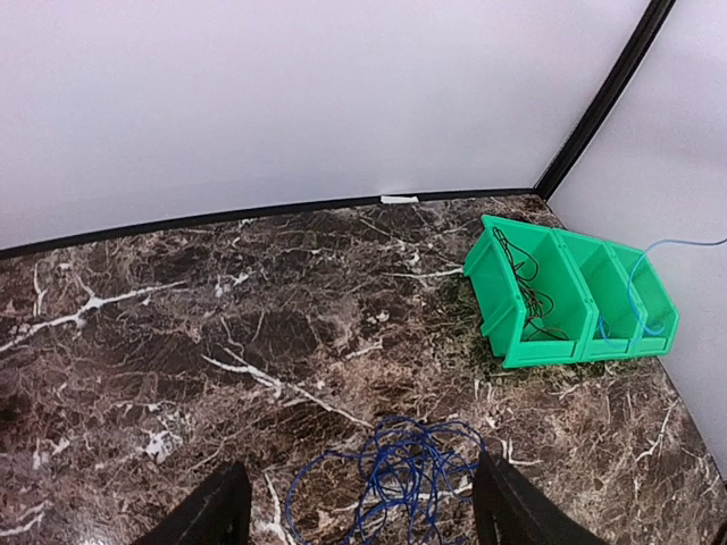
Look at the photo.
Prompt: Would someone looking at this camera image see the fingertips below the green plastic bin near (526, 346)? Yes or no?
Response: Yes.

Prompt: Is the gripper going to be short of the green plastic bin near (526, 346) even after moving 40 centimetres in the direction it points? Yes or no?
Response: No

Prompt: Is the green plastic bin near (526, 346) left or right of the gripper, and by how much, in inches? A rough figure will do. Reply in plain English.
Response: The TCP must translate sideways to align with the green plastic bin near (526, 346), by 7 inches right.

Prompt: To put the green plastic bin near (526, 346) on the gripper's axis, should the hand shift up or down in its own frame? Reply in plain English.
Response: To aim directly at the green plastic bin near (526, 346), the end effector must shift, in its own frame, down.

